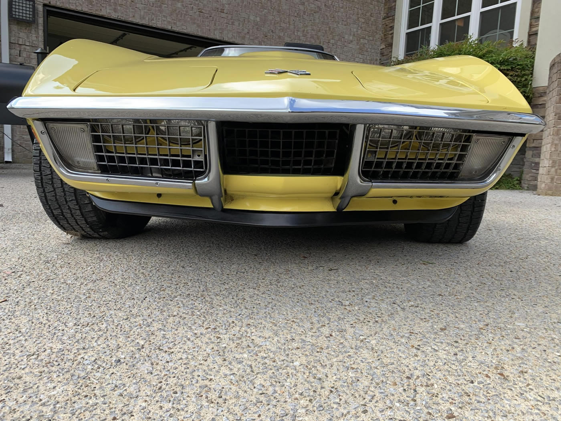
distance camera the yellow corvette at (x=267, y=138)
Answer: 168 cm
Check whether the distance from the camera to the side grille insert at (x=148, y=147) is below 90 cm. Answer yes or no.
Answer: no
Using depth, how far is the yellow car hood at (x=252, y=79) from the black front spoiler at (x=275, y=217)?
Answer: 44 cm
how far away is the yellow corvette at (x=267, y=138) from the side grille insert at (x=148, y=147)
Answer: 38 cm
